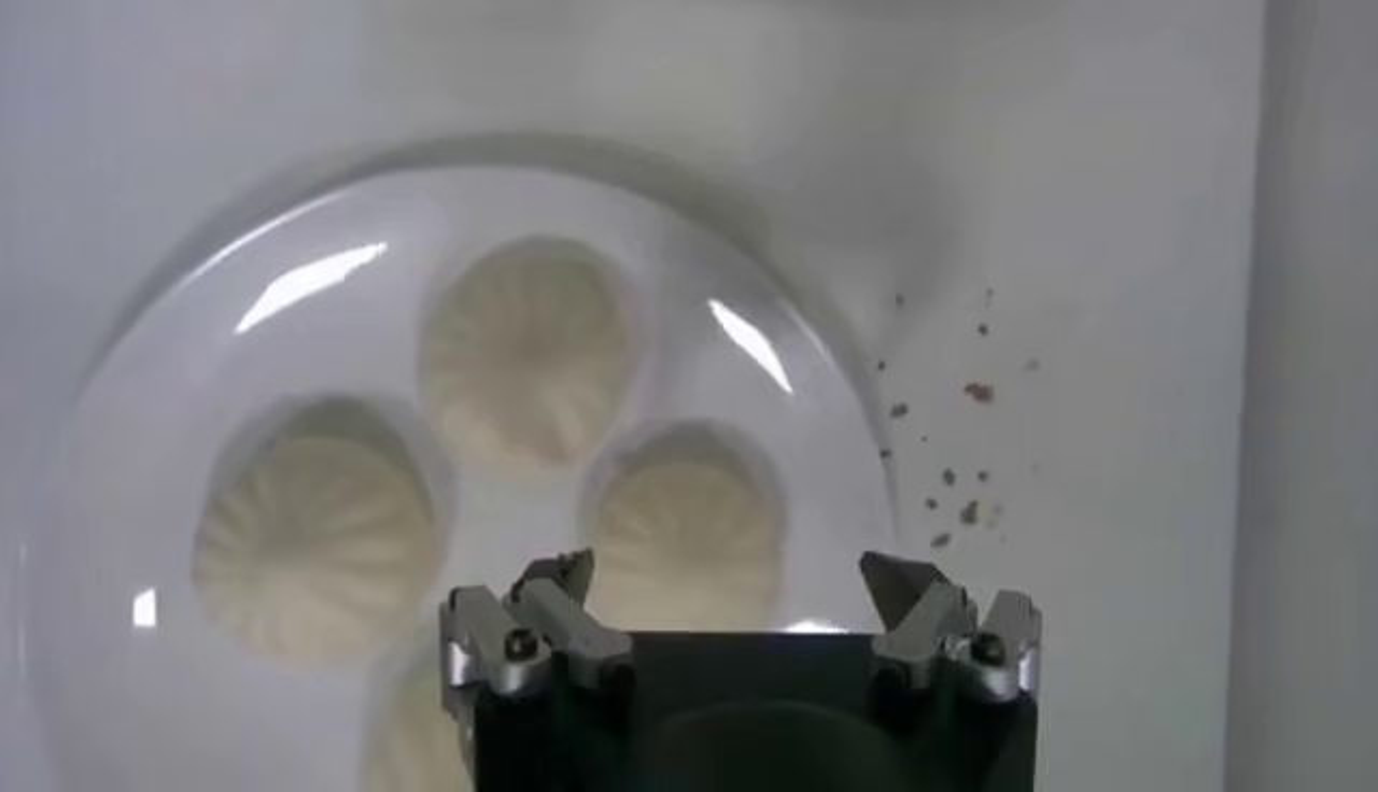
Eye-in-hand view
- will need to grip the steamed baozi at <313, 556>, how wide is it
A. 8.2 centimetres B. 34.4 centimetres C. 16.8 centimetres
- A
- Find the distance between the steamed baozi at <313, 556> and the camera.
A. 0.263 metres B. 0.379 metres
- A
